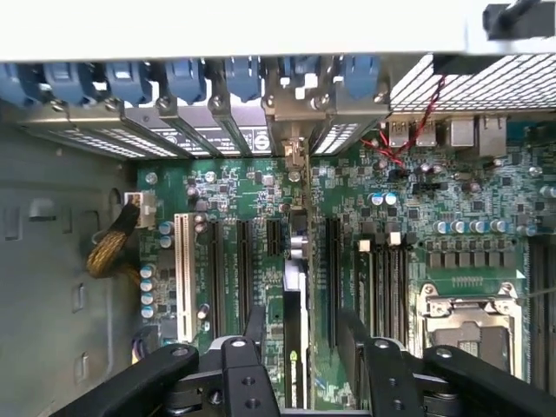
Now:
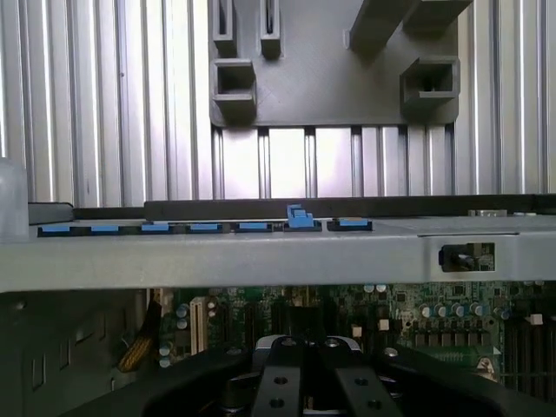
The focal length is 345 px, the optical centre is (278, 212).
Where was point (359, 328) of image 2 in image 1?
[366, 242]
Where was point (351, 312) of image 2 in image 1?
[357, 230]
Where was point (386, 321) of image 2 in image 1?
[396, 234]
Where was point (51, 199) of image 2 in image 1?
hidden
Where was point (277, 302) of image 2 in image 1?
[273, 220]
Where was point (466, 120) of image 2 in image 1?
hidden
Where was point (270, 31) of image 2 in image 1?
out of view
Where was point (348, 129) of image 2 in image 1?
hidden
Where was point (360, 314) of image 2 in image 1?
[368, 232]
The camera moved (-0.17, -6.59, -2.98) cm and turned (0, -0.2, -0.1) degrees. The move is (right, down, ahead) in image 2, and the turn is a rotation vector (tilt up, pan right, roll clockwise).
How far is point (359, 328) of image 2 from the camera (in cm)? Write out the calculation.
In image 1: (366, 242)
Lens distortion: small
Corrected for the turn = (366, 242) rotated by (0, 0.2, 0.1) degrees = (367, 242)
Shift in y = 242 - 328 = -86 px
Pixels from centre = 242 - 212 = 30 px
Depth = (focal length × move down - pixels from centre × move ahead) / shift = (345 × (-6.59) - 30 × (-2.98)) / (-86) = (-2273.55 - (-89.4)) / (-86) = -2184.15 / (-86) = 25.4 cm
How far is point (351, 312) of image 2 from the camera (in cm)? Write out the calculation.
In image 1: (357, 230)
Lens distortion: small
Corrected for the turn = (357, 230) rotated by (0, 0.2, 0.1) degrees = (358, 230)
Shift in y = 230 - 312 = -82 px
Pixels from centre = 230 - 212 = 18 px
Depth = (focal length × move down - pixels from centre × move ahead) / shift = (345 × (-6.59) - 18 × (-2.98)) / (-82) = (-2273.55 - (-53.64)) / (-82) = -2219.91 / (-82) = 27.1 cm
